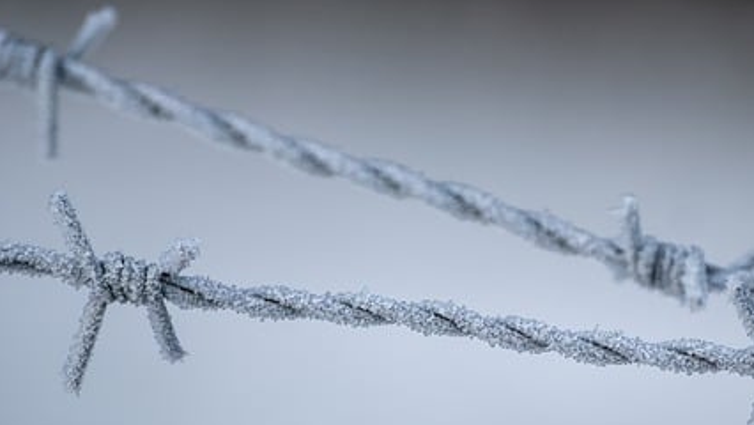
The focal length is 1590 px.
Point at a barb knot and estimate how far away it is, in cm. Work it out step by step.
Position in the image: (117, 289)
Opposite edges: (64, 193), (167, 360)
Size in pixels = sqrt((167 - 64)^2 + (360 - 193)^2) = 196 px
Actual size ≈ 3.2 cm
Depth = focal length * actual size / size in pixels = 1590 * 3.2 / 196 = 26.0 cm
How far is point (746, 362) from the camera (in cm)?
25.8
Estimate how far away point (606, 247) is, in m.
0.276
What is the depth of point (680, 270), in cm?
27.7
